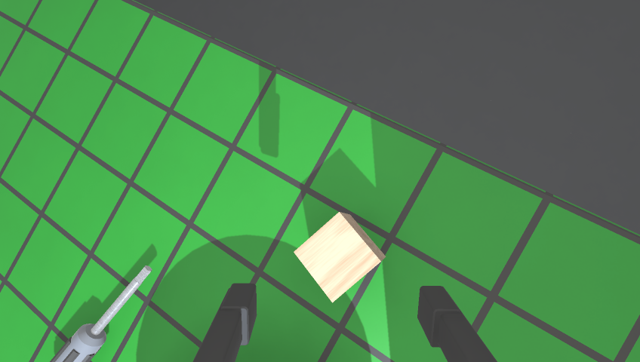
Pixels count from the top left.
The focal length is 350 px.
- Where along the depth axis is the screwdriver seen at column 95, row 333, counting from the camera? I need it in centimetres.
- 21.7 cm
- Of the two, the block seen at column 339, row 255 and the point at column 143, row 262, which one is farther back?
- the point at column 143, row 262
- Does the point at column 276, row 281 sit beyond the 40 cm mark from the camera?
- no
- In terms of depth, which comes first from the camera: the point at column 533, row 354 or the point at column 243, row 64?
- the point at column 533, row 354
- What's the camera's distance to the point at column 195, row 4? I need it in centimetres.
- 108.1 cm
